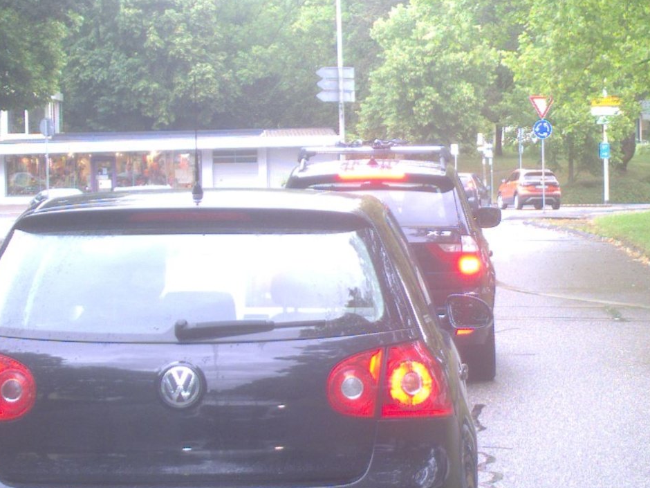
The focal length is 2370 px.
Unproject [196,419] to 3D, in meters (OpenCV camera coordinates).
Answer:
(-0.36, 0.48, 6.60)

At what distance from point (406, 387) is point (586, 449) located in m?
6.75

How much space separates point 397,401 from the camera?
6954 millimetres

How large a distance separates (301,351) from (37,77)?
2408 inches

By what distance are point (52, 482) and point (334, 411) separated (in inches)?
32.3

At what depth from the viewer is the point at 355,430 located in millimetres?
6712

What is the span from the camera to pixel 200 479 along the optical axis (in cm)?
660

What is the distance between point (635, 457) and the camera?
12964 mm

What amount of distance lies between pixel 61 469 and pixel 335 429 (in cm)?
77

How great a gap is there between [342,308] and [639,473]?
5491mm

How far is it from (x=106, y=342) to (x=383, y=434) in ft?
2.80

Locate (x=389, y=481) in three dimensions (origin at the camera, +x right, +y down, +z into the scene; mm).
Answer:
(180, 655, 6602)

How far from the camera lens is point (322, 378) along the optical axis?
6.67 m

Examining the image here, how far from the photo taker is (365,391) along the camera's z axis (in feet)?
21.9

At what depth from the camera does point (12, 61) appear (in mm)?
62686

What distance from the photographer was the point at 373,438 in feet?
21.9

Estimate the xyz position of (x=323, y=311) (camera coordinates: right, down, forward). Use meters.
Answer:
(0.00, 0.19, 6.72)

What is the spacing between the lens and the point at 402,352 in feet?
21.6
